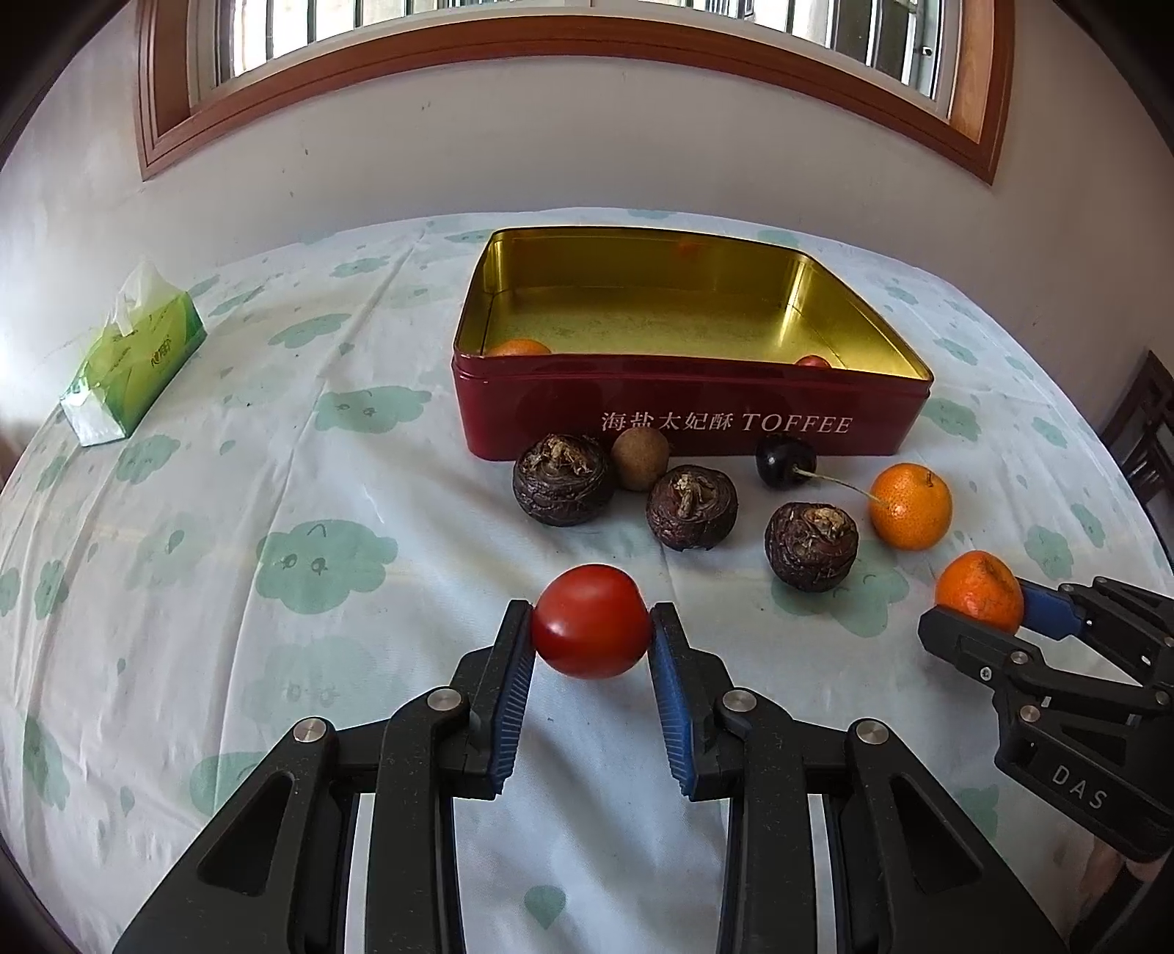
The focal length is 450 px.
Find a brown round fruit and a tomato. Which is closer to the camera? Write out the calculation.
Brown round fruit: at (642, 448), depth ≈ 17.2 cm
Tomato: at (588, 624), depth ≈ 10.6 cm
Depths: 10.6 < 17.2
Closer to the camera: tomato
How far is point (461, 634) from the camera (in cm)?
14.2
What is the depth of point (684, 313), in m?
0.292
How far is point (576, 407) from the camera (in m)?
0.176
